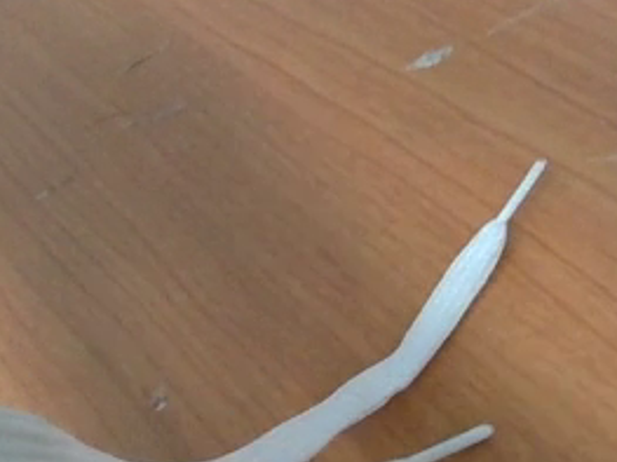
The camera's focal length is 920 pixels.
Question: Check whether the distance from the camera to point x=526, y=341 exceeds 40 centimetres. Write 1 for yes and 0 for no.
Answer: 0

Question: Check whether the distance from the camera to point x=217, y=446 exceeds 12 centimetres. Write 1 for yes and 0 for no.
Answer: 1

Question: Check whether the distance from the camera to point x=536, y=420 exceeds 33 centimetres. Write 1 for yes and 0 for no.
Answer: 0

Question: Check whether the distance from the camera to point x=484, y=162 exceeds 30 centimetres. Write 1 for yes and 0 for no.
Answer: 0

